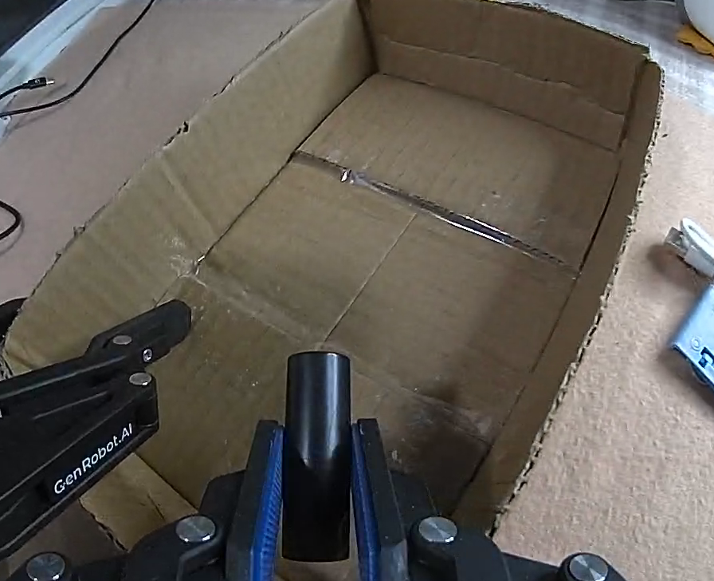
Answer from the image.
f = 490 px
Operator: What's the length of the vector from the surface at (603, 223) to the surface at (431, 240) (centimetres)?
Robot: That's roughly 7.6 centimetres.
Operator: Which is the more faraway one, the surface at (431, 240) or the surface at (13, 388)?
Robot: The surface at (431, 240) is further.
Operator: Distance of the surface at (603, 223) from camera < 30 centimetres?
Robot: yes
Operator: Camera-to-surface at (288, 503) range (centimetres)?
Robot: Estimated at 10.9 centimetres.
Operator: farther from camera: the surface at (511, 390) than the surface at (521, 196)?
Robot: no
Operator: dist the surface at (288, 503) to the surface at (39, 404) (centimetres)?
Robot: It's about 7.7 centimetres.
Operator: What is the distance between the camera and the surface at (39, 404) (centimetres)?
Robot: The surface at (39, 404) sits about 11.6 centimetres away.
